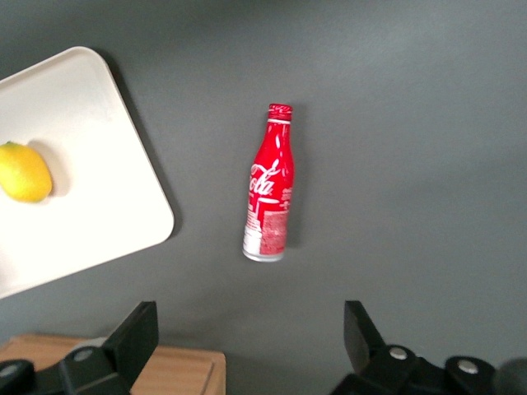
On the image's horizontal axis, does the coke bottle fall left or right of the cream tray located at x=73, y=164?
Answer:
right
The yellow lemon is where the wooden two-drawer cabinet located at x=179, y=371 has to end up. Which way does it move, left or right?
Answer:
left
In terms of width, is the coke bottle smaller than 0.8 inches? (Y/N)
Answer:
N
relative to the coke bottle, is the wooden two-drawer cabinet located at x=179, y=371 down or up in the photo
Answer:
down
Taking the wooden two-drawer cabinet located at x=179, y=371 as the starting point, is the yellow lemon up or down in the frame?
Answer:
up
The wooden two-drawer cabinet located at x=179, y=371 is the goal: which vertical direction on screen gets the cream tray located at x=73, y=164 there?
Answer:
down
